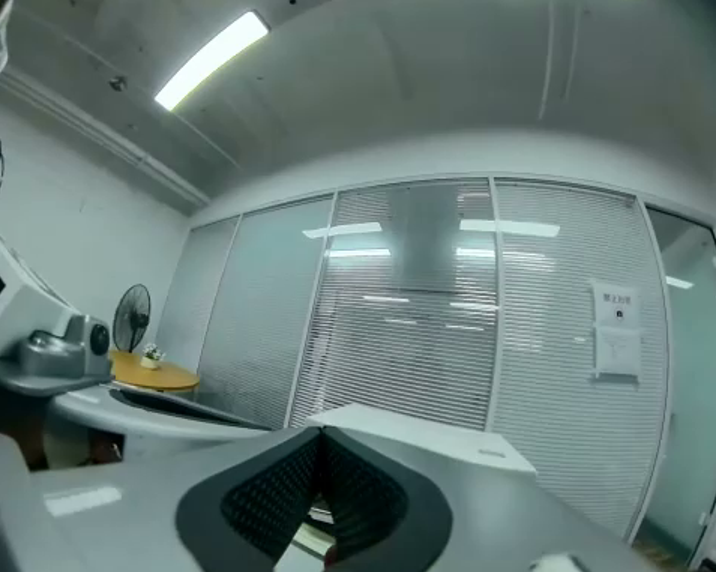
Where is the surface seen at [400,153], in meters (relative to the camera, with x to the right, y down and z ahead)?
(0.331, -0.991, 1.626)

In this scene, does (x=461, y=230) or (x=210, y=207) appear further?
(x=210, y=207)

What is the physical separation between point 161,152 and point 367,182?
104.96 inches

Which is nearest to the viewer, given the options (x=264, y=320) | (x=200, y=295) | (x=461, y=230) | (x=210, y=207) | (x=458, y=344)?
(x=458, y=344)

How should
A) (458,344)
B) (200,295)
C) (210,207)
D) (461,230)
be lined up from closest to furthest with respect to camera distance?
(458,344) < (461,230) < (200,295) < (210,207)

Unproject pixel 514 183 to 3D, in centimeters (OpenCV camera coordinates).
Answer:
(96.1, -63.8, 124.9)

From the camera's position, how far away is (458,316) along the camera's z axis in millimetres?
1122

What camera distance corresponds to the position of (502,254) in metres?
1.140

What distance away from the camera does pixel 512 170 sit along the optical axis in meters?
1.279

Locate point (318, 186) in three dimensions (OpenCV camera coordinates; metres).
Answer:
(-0.300, -0.813, 1.784)

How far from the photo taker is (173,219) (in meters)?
2.349

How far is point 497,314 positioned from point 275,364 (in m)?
1.326

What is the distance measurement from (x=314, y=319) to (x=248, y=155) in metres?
2.439

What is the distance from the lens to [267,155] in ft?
7.569

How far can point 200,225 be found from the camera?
2377mm

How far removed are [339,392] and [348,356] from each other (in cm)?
21.1

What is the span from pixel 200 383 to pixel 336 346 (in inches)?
53.12

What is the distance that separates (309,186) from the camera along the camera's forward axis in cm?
182.9

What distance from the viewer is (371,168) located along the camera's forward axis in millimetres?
1660

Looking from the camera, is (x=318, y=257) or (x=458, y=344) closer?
(x=458, y=344)

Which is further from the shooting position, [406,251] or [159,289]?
[159,289]

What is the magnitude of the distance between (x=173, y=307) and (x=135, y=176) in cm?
173.1

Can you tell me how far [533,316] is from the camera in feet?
3.221
